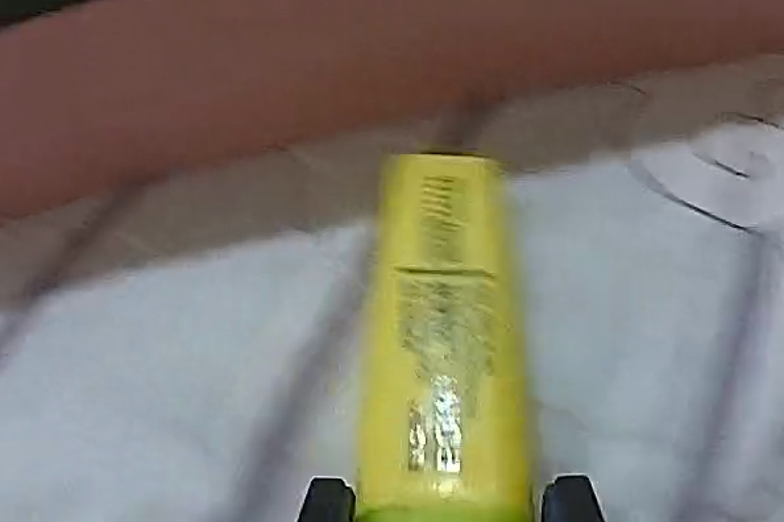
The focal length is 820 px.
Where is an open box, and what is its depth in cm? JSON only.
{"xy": [330, 74], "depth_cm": 16.4}
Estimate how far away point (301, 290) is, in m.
0.149
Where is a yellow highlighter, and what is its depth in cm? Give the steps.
Position in the image: (448, 349)
Edges: (356, 448), (535, 448)
Size in pixels = 535 - 356 = 179 px
Physical size ≈ 2.6 cm
Depth = focal length × physical size / size in pixels = 820 × 2.6 / 179 = 11.9 cm
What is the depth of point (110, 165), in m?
0.161
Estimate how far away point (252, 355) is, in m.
0.140
